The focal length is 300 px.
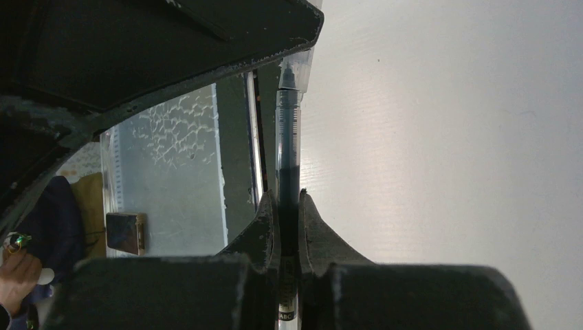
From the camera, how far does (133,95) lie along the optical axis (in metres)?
0.081

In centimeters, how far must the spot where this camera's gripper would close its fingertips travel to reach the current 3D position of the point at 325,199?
14.9

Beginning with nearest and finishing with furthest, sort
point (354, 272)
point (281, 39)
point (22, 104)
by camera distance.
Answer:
point (354, 272)
point (22, 104)
point (281, 39)

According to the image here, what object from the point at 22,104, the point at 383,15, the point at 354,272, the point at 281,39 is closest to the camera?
the point at 354,272

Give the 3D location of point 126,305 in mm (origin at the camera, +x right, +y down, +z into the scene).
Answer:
(-18, 15, 31)

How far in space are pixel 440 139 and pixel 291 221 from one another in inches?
6.70

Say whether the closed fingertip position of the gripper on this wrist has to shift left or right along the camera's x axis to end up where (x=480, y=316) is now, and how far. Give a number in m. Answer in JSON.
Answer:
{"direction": "right", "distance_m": 0.021}

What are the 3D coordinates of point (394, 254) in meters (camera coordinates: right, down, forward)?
(0.085, 0.076, 0.250)

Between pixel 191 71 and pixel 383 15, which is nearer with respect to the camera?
pixel 191 71

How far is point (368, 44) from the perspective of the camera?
0.264m

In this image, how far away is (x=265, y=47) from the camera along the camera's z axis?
96 mm

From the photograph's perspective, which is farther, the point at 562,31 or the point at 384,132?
the point at 384,132

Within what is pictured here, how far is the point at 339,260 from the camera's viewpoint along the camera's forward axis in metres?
0.073

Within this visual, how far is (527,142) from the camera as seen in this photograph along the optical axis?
0.193m

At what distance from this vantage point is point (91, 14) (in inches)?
2.88

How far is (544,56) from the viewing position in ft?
0.616

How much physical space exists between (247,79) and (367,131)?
0.171 meters

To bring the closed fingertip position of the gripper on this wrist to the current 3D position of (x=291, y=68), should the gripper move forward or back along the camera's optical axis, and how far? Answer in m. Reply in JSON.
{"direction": "back", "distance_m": 0.043}

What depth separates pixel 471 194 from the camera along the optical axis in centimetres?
21.4

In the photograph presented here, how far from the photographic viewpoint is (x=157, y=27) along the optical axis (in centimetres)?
8.1

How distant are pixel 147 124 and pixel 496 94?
20.41 inches

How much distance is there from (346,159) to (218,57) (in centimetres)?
20.4

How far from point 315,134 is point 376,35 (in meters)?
0.106

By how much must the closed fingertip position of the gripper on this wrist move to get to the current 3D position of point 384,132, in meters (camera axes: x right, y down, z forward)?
(0.080, -0.045, 0.106)

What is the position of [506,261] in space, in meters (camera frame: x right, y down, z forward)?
(0.146, 0.066, 0.201)

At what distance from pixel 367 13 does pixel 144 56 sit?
0.782ft
